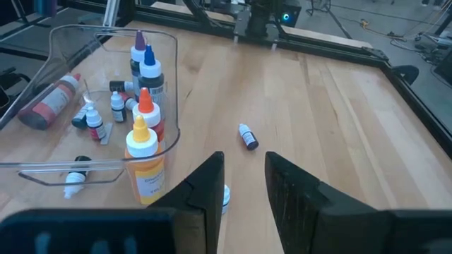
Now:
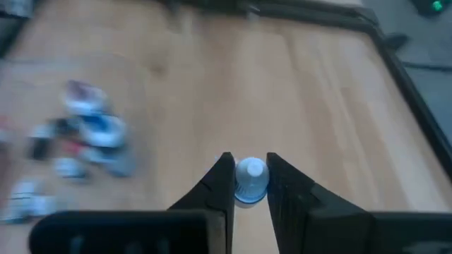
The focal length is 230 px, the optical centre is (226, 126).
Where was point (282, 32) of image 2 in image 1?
[299, 59]
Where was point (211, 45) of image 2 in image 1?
[239, 60]
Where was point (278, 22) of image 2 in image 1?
[297, 54]
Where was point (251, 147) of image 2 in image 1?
[263, 125]
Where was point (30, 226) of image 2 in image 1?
[80, 141]
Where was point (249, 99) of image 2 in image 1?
[265, 95]
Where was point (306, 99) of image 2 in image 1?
[317, 102]
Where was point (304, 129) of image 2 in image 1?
[312, 121]
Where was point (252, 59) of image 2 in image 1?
[271, 72]
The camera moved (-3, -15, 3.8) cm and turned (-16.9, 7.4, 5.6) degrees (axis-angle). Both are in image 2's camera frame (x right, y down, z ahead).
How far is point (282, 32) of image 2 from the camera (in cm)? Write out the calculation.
Match in image 1: (299, 59)
Lens distortion: small
Without the rotation = (299, 59) rotated by (16.9, -7.4, -5.6) degrees = (264, -27)
Parallax in y = -27 - 32 = -59 px
Pixels from centre = -27 - 126 = -153 px
Depth = (focal length * move down - pixels from centre * move ahead) / parallax = (230 * (-15) - (-153) * 3.8) / (-59) = (-3450 - (-581.4)) / (-59) = -2868.6 / (-59) = 48.6 cm
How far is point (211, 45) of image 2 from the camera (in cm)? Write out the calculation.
Match in image 1: (239, 60)
Lens distortion: small
Without the rotation = (239, 60) rotated by (16.9, -7.4, -5.6) degrees = (198, -23)
Parallax in y = -23 - 45 = -68 px
Pixels from centre = -23 - 126 = -149 px
Depth = (focal length * move down - pixels from centre * move ahead) / parallax = (230 * (-15) - (-149) * 3.8) / (-68) = (-3450 - (-566.2)) / (-68) = -2883.8 / (-68) = 42.4 cm
